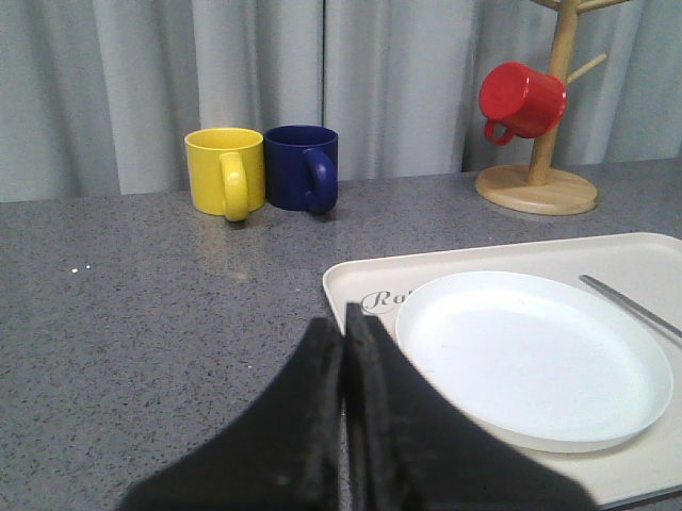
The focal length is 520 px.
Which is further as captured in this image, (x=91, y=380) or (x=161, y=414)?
(x=91, y=380)

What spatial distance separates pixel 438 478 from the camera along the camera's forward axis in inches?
2.38

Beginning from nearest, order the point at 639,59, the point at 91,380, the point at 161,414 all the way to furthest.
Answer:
1. the point at 161,414
2. the point at 91,380
3. the point at 639,59

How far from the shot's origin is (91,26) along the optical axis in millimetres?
594

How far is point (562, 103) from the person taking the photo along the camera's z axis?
0.581m

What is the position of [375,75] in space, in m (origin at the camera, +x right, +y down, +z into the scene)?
(0.044, -0.203, 0.678)

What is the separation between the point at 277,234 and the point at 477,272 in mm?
219

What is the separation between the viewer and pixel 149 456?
0.305 meters

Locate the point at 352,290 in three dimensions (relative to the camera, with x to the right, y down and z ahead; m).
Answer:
(0.009, 0.052, 0.466)

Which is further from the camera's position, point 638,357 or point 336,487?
point 638,357

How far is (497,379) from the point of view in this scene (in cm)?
36.5

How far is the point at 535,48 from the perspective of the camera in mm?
703

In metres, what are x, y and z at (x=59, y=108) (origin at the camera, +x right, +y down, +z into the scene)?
(-0.337, -0.148, 0.628)

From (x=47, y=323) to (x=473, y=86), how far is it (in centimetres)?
57.5

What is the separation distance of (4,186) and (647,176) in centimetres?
84.3

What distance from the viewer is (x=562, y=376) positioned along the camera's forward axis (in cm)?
36.8

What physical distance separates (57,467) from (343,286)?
252mm

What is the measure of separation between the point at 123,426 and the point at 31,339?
131mm

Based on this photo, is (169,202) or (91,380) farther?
(169,202)

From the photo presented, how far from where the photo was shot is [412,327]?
40.9 centimetres

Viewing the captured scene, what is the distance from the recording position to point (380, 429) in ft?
0.251

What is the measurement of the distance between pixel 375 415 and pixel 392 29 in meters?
0.643

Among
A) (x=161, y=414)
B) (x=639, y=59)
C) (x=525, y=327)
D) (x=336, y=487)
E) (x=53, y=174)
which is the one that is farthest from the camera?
(x=639, y=59)
